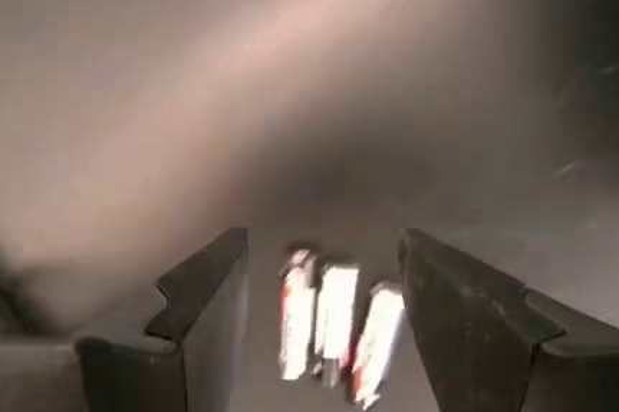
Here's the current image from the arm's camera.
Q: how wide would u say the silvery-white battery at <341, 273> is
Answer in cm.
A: 1.5 centimeters
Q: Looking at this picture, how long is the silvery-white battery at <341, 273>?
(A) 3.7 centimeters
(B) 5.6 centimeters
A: B
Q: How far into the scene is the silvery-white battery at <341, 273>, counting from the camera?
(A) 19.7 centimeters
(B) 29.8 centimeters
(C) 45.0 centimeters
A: A
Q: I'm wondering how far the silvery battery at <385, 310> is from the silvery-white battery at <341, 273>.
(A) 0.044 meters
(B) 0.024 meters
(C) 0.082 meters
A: B
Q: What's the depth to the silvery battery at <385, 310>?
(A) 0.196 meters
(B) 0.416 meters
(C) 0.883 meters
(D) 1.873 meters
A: A
